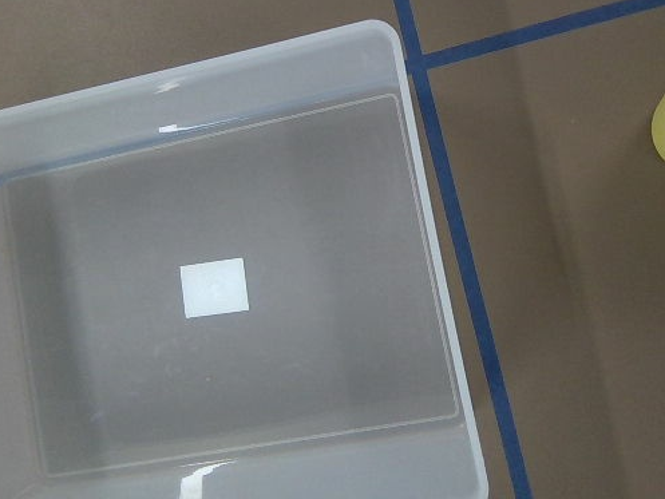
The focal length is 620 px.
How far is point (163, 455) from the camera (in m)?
0.411
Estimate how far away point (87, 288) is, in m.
0.426
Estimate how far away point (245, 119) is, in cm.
41.6
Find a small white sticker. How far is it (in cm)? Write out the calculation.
Position in the image: (213, 289)
Endpoints: (183, 292), (245, 284)
Size in pixels = √((245 − 183)² + (292 − 284)²) = 63 px
Physical size ≈ 4.4 cm
Depth = focal length × physical size ÷ size in pixels = 620 × 4.4 ÷ 63 = 43.3 cm
